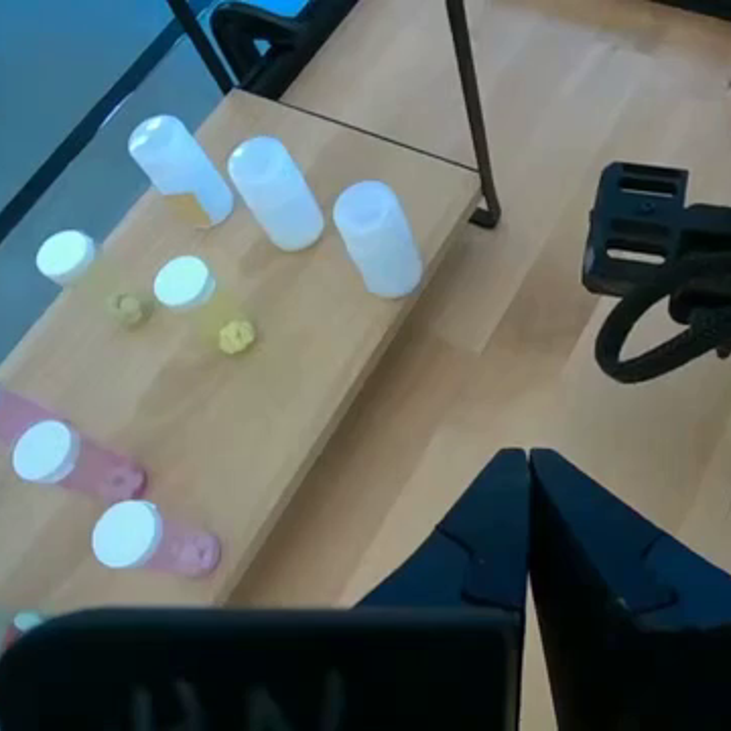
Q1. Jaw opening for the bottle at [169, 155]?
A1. around 3 cm

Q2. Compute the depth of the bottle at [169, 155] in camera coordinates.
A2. around 35 cm

